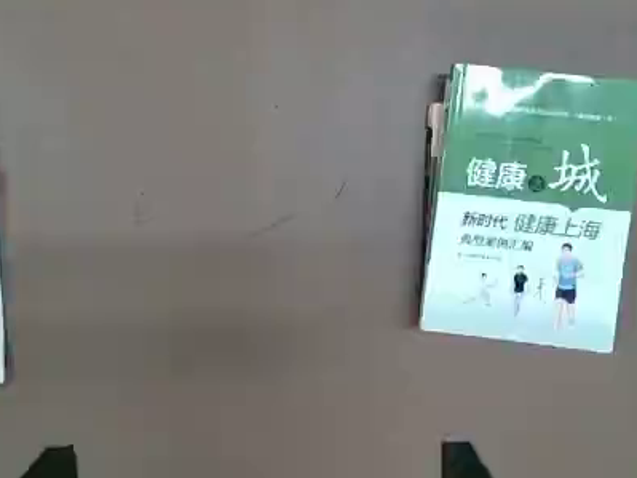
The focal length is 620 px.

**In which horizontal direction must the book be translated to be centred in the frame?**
Left

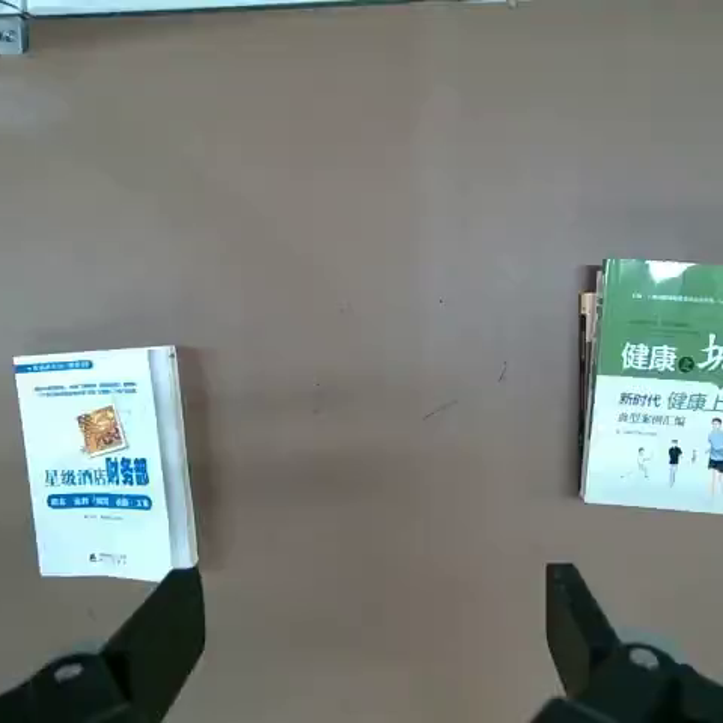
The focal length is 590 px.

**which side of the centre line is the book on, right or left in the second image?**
Left

